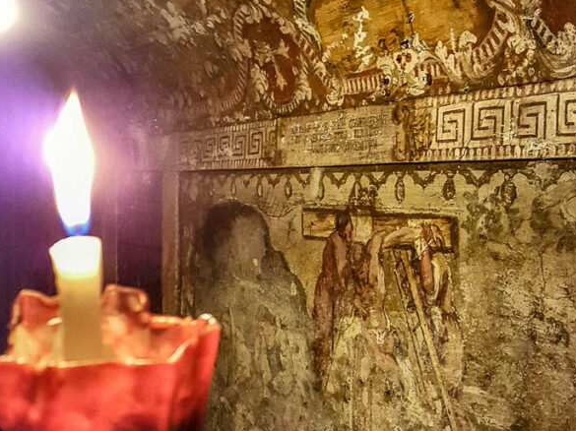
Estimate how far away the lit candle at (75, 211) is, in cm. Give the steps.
Edge pixels: (70, 92), (87, 362)
Actual span ≈ 22.2 cm
Span in pixels = √((87 − 70)² + (362 − 92)²) = 271 px
Focal length ≈ 770 px
Distance from the camera = focal length × actual span / span in pixels = 770 × 22.2 / 271 = 63.1 cm
